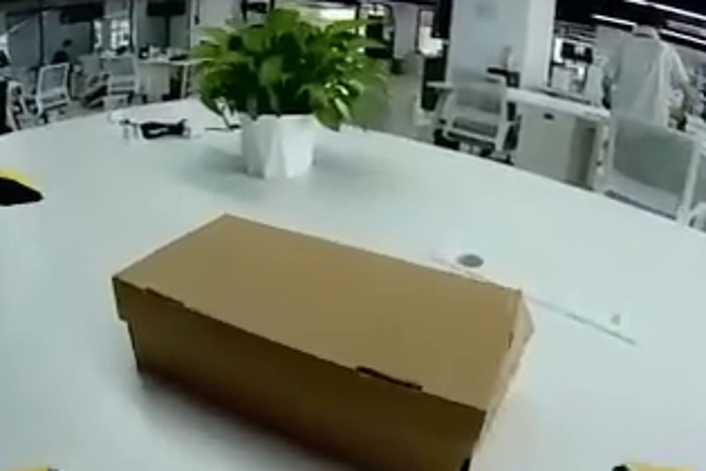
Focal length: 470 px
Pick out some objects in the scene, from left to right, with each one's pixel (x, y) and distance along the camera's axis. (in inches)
white office chair: [50, 93], 181.2 in
white office chair: [122, 75], 213.4 in
green potted plant: [283, 75], 30.1 in
white office chair: [474, 115], 130.2 in

